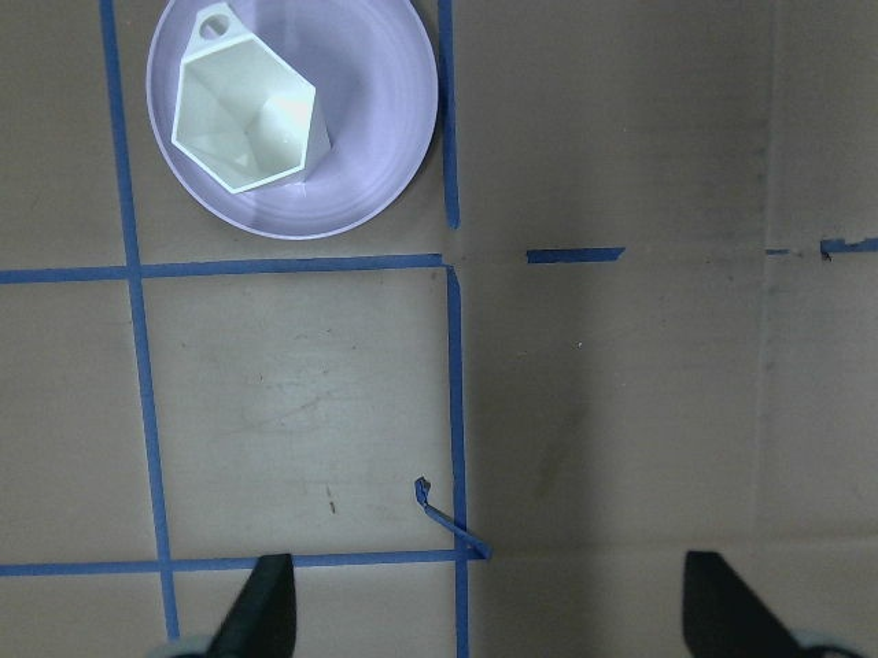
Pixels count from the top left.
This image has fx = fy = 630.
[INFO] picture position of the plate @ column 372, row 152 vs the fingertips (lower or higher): higher
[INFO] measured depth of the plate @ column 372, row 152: 0.458 meters
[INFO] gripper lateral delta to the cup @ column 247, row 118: 0.151 meters to the left
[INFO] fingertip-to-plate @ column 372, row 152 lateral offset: 0.063 meters to the left
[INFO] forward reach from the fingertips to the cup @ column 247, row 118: 0.310 meters
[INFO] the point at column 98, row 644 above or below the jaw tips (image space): below
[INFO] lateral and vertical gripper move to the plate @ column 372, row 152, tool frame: 0.063 meters to the left; 0.154 meters up
